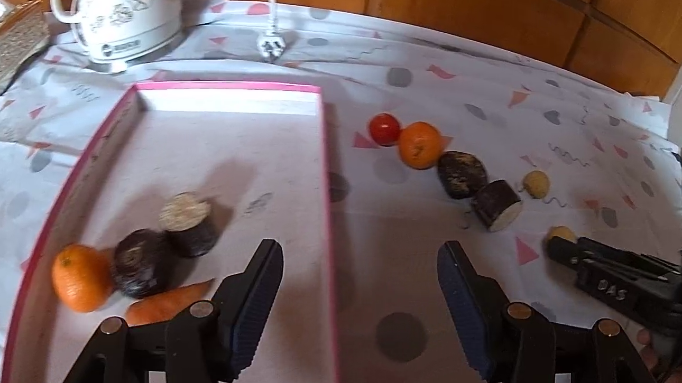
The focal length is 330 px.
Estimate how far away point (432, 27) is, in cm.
49.4
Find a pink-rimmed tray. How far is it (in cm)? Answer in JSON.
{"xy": [278, 166], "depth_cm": 24.8}
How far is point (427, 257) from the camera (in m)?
0.22
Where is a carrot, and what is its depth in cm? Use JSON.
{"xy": [166, 301], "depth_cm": 13.9}
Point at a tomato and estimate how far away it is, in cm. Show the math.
Position in the image: (384, 129)
Endpoints: (373, 141), (396, 118)
Apparent span = sqrt((396 - 373)^2 + (141 - 118)^2) = 33 px
Actual span: about 2.8 cm
Depth = focal length * actual span / apparent span = 330 * 2.8 / 33 = 28.0 cm
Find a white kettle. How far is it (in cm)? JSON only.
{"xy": [126, 8], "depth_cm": 28.2}
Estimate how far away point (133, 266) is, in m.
0.14
